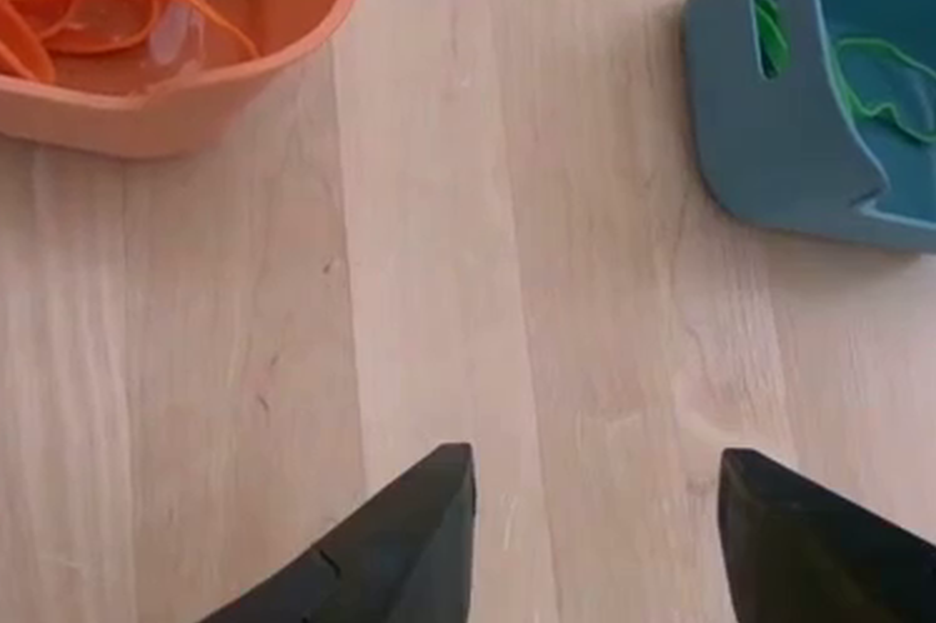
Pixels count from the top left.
For the part of the orange basket near (138, 103) to be kept by the crop, which half of the frame should be trimmed off, left or right?
[A] left
[B] right
B
If something struck the teal basket near (907, 128) on its right as seen in the photo, would the teal basket near (907, 128) move toward the edge or the middle of the frame?
[A] the edge
[B] the middle
B
